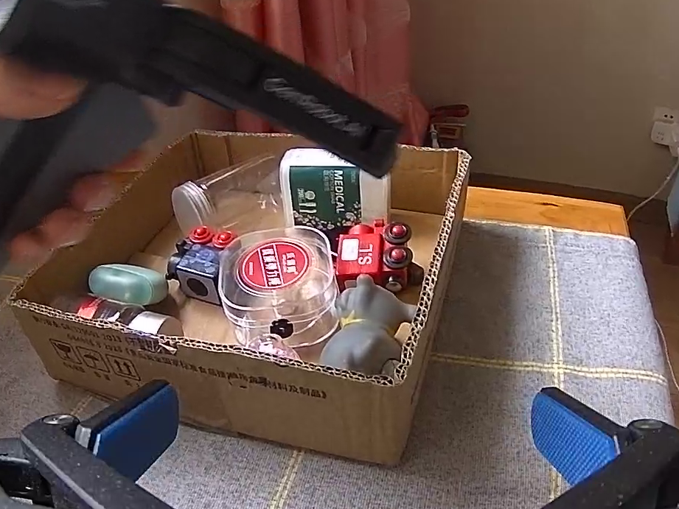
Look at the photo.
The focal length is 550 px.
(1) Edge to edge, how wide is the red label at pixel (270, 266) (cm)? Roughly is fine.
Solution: 5 cm
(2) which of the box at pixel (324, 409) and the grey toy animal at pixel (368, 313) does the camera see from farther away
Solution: the grey toy animal
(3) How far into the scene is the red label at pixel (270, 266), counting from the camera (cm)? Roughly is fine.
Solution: 35 cm
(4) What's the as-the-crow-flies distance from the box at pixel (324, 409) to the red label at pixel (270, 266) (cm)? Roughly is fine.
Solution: 11 cm
